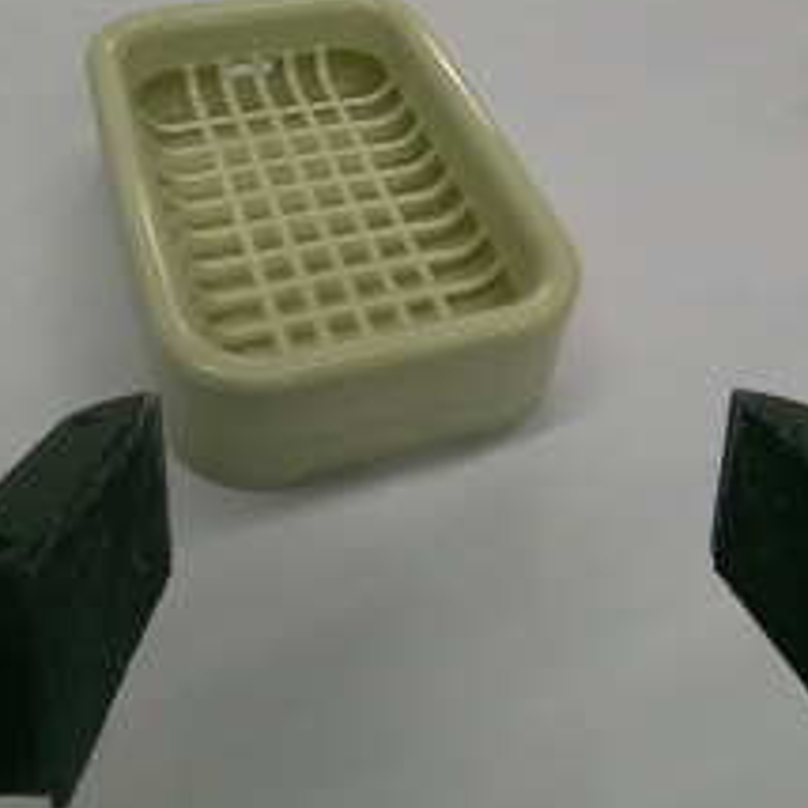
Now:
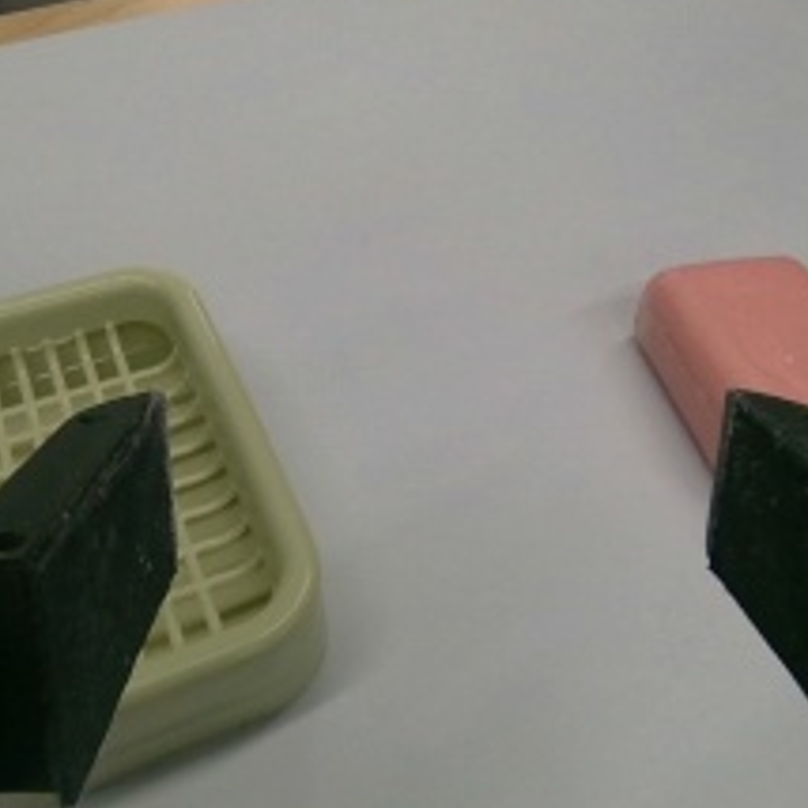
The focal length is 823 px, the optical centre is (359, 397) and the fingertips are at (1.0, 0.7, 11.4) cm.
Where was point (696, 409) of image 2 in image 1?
out of view
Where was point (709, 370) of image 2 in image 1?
out of view
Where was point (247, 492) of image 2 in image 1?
[485, 204]
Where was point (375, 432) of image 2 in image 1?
[586, 198]
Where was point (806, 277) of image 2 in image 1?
out of view
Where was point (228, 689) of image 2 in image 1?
[457, 388]
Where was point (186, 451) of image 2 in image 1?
[405, 172]
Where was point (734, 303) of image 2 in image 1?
out of view
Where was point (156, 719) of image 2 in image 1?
[376, 407]
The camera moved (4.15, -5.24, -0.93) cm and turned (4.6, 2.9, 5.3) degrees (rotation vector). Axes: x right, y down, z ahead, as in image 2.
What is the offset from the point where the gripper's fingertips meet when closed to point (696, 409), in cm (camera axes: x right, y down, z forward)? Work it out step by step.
In image 1: out of view, so can't triangulate
Depth ≈ 23.3 cm
Right of the camera = (x - centre x) · depth / focal length = (696 - 359) · 23.3 / 823 = 9.5 cm
Down from the camera = (y - centre y) · depth / focal length = (409 - 397) · 23.3 / 823 = 0.3 cm
Offset = (right, down, depth) - fingertips = (9.5, 0.3, 23.3) - (1.0, 0.7, 11.4) = (8.5, -0.4, 11.9) cm
Would closing now pinch that exact spot? no
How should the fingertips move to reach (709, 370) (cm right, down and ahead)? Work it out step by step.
In image 1: out of view, so can't triangulate
Depth ≈ 22.8 cm
Right of the camera = (x - centre x) · depth / focal length = (709 - 359) · 22.8 / 823 = 9.7 cm
Down from the camera = (y - centre y) · depth / focal length = (370 - 397) · 22.8 / 823 = -0.7 cm
Offset = (right, down, depth) - fingertips = (9.7, -0.7, 22.8) - (1.0, 0.7, 11.4) = (8.7, -1.4, 11.4) cm
Would closing now pinch that exact spot? no
